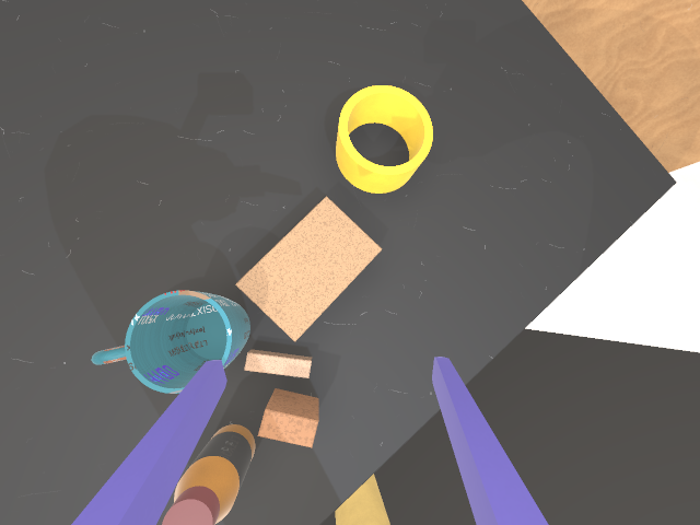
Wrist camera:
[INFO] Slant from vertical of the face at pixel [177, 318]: 5 deg
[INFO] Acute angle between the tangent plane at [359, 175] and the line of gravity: 0 deg
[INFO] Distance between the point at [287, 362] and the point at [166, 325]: 4.2 in
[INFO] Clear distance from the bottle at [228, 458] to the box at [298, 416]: 1.0 in
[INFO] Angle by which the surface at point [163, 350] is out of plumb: 3 deg
